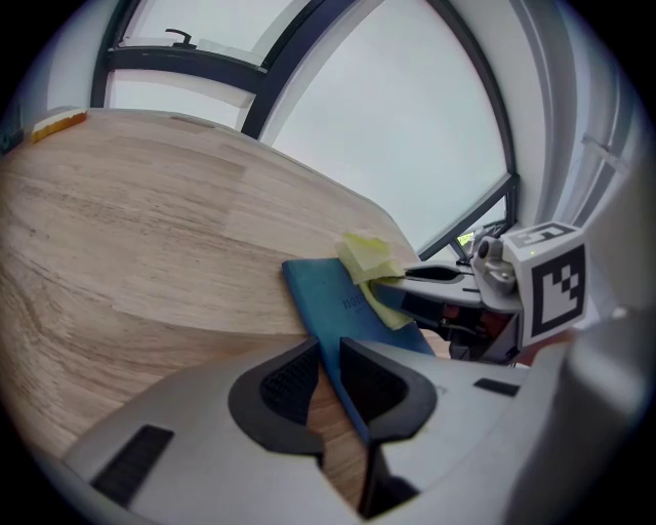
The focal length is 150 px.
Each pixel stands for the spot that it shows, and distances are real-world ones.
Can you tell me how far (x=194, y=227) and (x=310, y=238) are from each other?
0.121 metres

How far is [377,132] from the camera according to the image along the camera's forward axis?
61.1 cm

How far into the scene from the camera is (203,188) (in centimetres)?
13.2

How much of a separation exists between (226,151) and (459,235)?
67.49 inches

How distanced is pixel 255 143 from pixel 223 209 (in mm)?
279

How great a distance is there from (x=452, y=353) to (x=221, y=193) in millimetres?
294

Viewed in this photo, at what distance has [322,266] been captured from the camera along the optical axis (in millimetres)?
153

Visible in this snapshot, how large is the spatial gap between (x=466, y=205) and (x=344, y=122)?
1.250 m

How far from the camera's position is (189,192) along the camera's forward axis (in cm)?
11.8

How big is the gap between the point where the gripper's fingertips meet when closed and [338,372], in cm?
3.4

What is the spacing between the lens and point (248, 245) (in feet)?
0.420

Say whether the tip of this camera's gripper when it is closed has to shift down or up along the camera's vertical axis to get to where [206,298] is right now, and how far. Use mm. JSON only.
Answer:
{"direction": "up", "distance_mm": 29}

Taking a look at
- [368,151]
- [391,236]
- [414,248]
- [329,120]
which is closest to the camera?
[391,236]

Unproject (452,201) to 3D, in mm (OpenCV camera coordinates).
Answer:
(1009, -490, 1001)

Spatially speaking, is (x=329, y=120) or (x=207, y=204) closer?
(x=207, y=204)

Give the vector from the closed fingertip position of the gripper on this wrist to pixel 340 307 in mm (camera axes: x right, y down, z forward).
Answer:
(4, -13, 24)

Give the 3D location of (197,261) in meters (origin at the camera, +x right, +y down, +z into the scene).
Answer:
(-0.094, 0.000, 0.093)

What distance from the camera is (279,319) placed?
10.6cm

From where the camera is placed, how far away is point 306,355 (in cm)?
8.9

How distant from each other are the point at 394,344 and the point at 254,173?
29.4 centimetres

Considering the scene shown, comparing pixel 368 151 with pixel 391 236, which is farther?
pixel 368 151

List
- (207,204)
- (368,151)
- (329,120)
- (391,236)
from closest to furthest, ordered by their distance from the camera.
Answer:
1. (207,204)
2. (391,236)
3. (329,120)
4. (368,151)

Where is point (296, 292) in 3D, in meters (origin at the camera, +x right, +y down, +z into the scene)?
(-0.025, 0.025, 0.122)

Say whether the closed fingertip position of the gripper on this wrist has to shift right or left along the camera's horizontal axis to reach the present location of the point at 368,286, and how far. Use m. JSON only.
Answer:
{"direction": "right", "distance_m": 0.036}

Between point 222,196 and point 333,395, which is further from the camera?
point 222,196

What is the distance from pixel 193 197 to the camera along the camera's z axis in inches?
4.65

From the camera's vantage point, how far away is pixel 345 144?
25.46 inches
